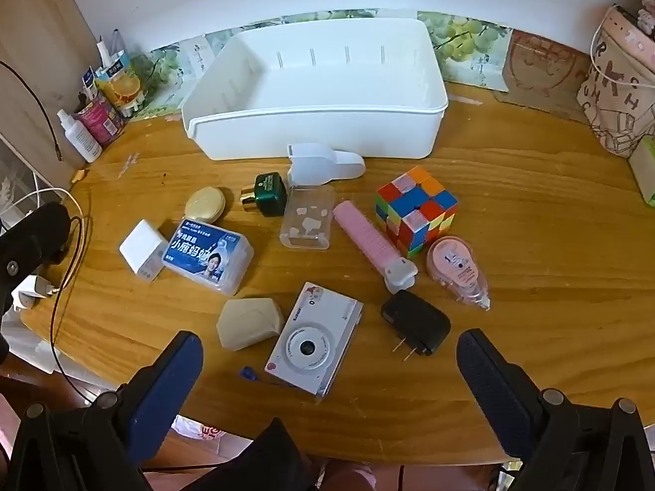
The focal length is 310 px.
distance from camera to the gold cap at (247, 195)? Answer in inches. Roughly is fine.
12 in
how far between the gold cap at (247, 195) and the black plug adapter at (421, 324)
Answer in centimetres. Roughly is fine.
21 cm
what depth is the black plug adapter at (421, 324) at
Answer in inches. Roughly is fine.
10 in
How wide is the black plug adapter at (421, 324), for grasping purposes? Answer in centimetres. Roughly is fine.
4 cm
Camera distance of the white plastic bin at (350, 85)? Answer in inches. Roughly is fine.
17 in
